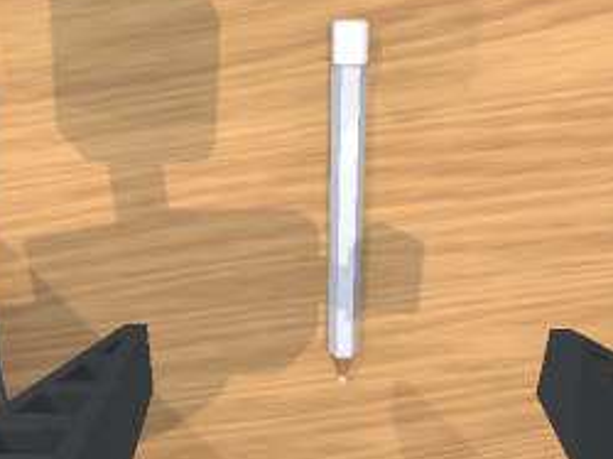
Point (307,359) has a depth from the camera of 9.2 inches.
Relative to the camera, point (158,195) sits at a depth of 8.2 inches.
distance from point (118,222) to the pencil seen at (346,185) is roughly 3.1 inches
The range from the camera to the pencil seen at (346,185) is 7.9 inches.
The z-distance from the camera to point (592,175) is 8.3 inches.
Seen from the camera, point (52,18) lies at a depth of 7.5 inches.
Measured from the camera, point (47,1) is 7.4 inches away.
